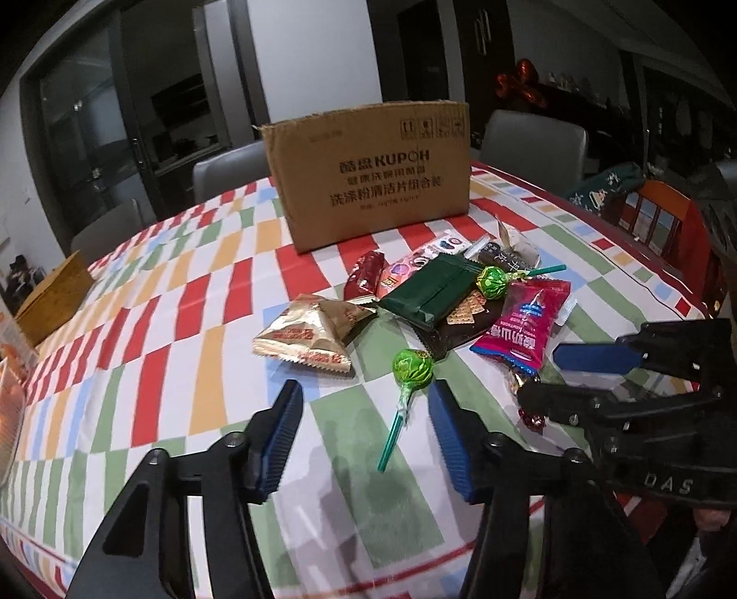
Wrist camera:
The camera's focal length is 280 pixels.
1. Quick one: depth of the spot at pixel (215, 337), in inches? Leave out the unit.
9.3
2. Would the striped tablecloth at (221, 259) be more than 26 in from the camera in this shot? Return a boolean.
False
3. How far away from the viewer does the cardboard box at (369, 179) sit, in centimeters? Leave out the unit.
27.9
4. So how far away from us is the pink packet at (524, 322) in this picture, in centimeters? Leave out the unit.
15.8
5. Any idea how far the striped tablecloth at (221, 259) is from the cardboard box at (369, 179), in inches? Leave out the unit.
8.8
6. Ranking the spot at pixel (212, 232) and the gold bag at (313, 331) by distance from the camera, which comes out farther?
spot at pixel (212, 232)
